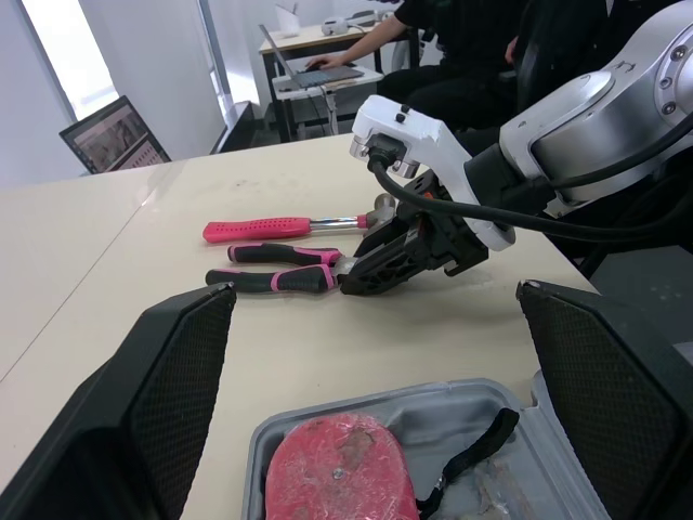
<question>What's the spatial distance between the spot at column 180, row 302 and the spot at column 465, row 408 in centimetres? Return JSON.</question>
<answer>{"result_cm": 15.9}</answer>
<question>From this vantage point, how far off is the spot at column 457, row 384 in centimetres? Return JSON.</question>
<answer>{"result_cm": 20.5}</answer>
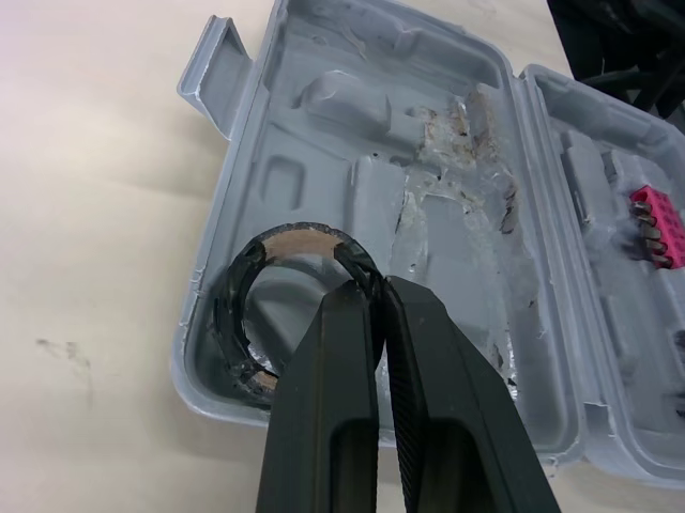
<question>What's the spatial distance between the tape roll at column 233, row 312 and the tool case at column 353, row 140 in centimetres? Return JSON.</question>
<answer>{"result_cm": 9.5}</answer>
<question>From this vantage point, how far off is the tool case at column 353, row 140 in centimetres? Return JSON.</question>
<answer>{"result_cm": 16.5}</answer>
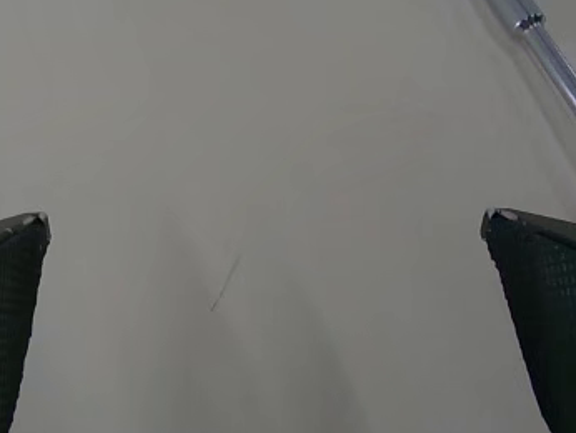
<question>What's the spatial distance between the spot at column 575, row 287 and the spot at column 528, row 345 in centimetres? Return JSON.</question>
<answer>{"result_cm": 1.6}</answer>
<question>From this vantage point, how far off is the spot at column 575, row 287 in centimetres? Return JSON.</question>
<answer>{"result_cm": 8.1}</answer>
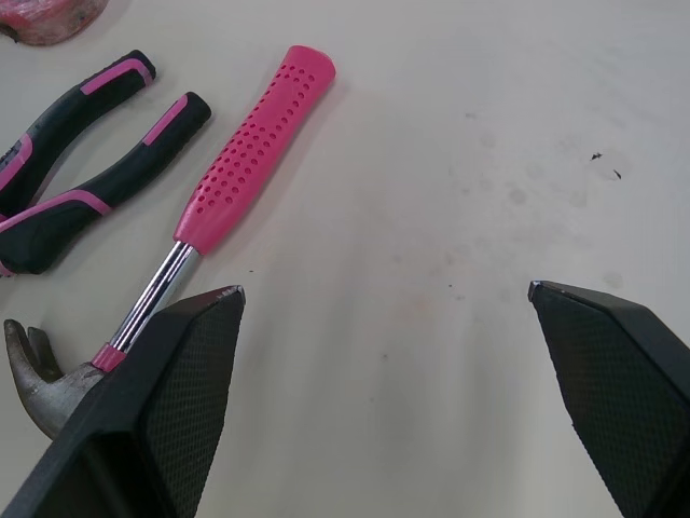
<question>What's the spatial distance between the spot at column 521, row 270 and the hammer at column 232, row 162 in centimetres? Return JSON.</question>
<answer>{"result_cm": 12.3}</answer>
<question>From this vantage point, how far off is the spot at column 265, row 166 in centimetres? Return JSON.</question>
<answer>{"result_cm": 17.3}</answer>
